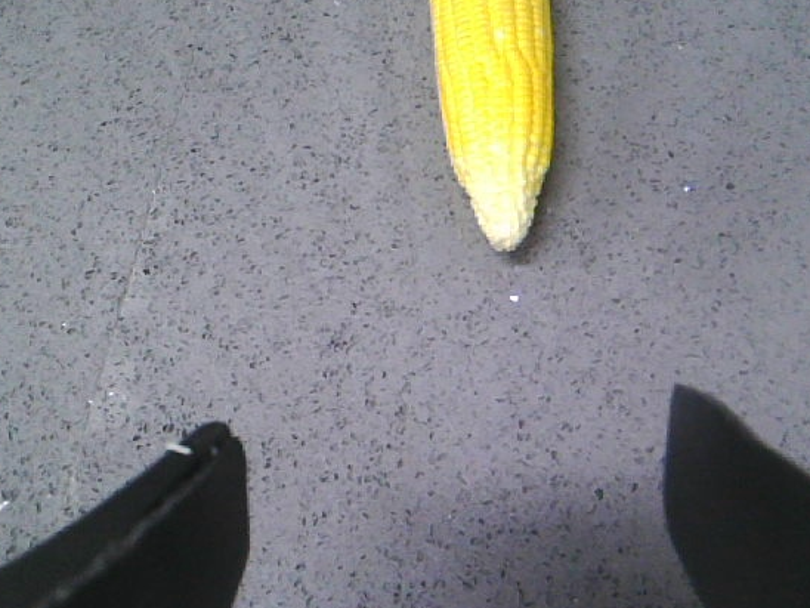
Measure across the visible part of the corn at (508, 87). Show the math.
Real span ≈ 4.4 cm
Endpoints: (439, 93), (551, 84)
Span in pixels = sqrt((551 - 439)^2 + (93 - 84)^2) = 112 px
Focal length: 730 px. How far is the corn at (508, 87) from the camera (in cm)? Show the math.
Depth = focal length * real span / span in pixels = 730 * 4.4 / 112 = 28.7 cm
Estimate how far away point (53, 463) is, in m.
0.246
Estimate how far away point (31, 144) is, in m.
0.318
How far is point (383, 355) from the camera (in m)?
0.263
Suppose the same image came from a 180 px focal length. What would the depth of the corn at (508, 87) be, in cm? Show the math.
Depth = focal length * real span / span in pixels = 180 * 4.4 / 112 = 7.1 cm
